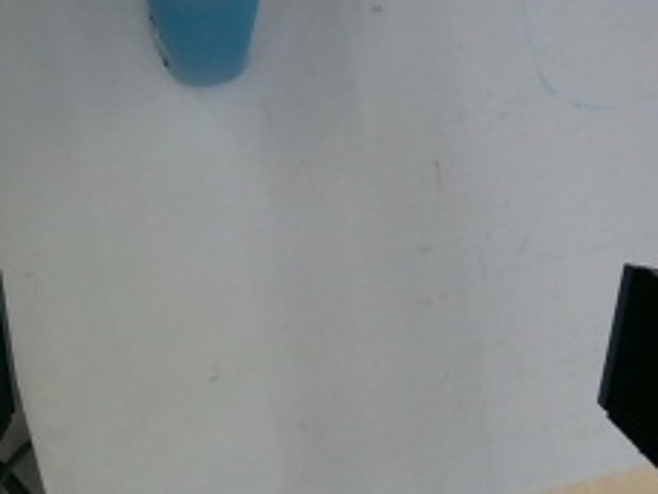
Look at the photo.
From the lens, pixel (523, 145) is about 34.6 centimetres away.
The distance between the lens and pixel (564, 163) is 35.0 centimetres.
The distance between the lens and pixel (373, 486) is 33.7 centimetres.
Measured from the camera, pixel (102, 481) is 31.0 centimetres away.
